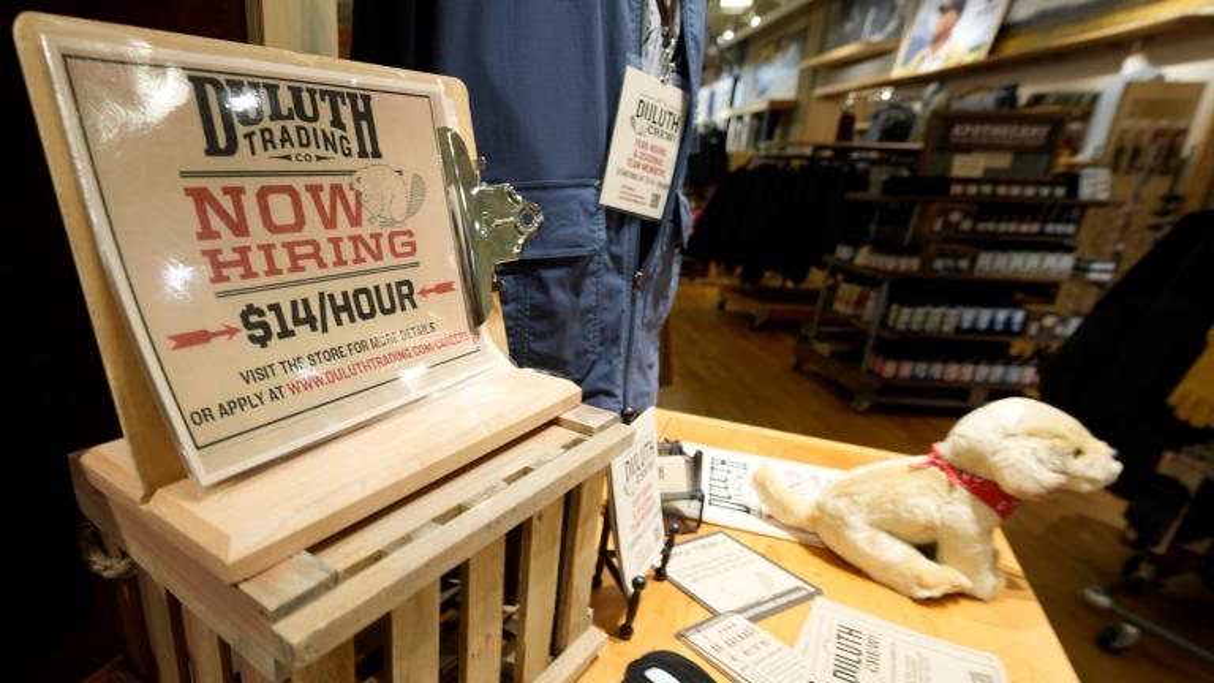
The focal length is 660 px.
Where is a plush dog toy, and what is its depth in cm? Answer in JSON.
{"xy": [947, 497], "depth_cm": 57.8}
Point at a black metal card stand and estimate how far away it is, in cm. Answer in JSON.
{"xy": [667, 546], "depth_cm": 54.3}
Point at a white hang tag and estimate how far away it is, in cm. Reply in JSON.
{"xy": [644, 146], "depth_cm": 64.6}
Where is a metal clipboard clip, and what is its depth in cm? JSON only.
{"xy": [484, 222], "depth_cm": 45.0}
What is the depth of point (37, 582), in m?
0.40
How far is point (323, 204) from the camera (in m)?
0.36
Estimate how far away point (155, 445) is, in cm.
31.3
